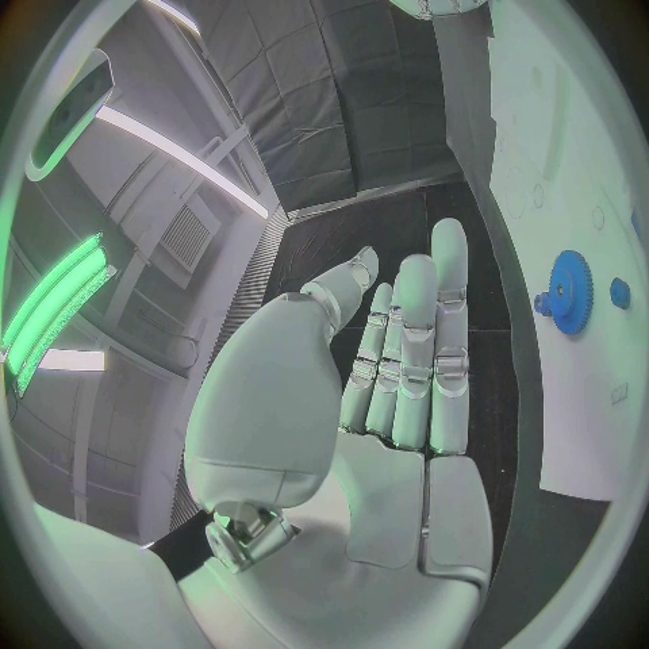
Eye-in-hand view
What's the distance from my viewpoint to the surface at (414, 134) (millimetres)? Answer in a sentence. The surface at (414, 134) appears at a camera distance of 774 millimetres.
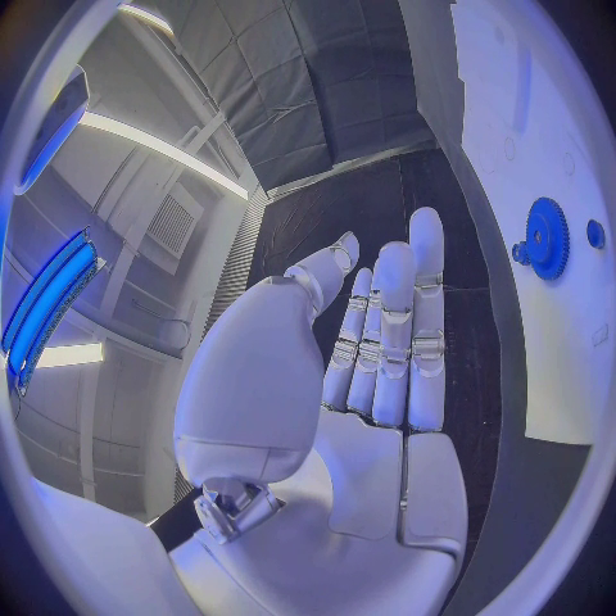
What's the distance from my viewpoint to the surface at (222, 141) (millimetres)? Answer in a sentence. The surface at (222, 141) appears at a camera distance of 1921 millimetres.
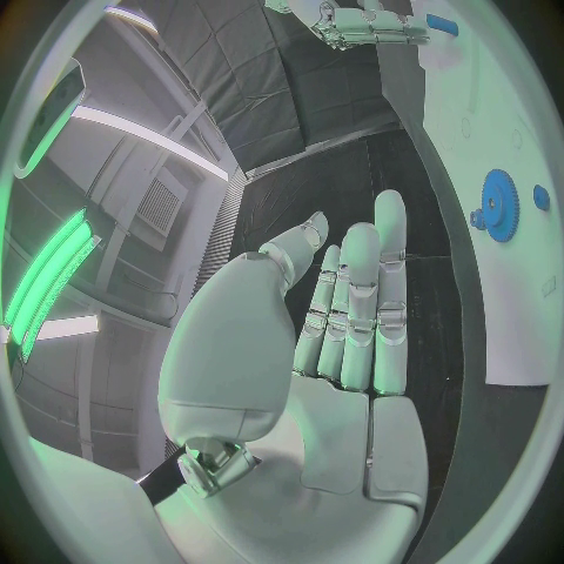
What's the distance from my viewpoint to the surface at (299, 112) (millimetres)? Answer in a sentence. The surface at (299, 112) appears at a camera distance of 890 millimetres.
